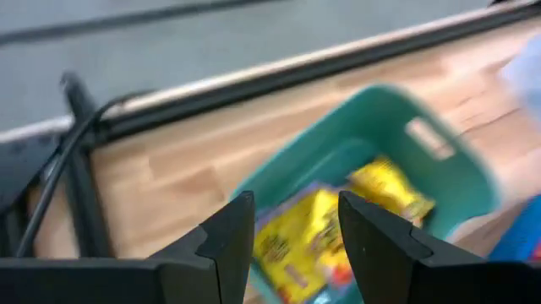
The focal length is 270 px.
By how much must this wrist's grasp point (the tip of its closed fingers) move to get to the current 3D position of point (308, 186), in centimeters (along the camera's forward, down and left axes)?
(14.9, 1.1, -2.3)

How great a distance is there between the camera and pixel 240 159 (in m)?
0.283

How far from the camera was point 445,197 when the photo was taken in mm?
261

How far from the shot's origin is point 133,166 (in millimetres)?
264

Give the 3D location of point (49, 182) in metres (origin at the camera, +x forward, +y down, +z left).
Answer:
(0.223, 0.023, 0.184)

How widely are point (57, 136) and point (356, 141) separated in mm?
288

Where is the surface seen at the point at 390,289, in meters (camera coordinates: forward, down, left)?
(0.068, 0.034, -0.029)

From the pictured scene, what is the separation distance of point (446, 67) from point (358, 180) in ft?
0.825

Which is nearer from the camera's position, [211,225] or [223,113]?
[211,225]

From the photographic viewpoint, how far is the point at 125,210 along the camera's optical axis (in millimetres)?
248

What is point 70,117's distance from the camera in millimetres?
245

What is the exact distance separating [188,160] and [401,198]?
20.4 centimetres

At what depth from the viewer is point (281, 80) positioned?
0.312 m

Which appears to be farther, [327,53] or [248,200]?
[327,53]

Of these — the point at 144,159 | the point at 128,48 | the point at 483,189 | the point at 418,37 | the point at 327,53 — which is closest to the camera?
the point at 483,189

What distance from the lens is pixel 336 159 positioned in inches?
11.54

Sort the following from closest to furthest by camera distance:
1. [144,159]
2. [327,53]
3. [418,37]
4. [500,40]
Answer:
[144,159] → [327,53] → [418,37] → [500,40]

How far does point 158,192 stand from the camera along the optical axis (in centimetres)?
25.8

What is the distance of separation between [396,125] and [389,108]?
0.021 metres

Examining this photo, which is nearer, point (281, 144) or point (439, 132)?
point (439, 132)

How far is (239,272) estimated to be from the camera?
0.078 m

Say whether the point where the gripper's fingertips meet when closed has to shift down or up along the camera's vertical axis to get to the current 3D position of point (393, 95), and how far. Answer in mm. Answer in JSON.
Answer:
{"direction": "up", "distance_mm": 73}

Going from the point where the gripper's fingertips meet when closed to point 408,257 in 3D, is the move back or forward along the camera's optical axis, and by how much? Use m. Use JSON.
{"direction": "back", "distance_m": 0.050}

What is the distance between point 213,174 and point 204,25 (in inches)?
46.43

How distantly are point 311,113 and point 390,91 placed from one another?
0.310 feet

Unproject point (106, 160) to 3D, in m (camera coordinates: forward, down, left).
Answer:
(0.263, 0.005, 0.161)

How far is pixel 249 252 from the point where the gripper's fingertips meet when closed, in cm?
2.8
